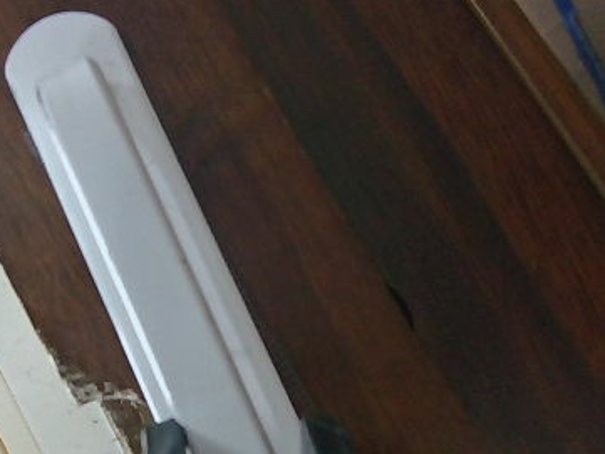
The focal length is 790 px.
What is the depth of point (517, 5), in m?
0.287
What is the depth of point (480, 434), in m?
0.267
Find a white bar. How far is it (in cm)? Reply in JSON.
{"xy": [195, 347], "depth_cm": 15.5}
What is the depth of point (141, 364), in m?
0.159
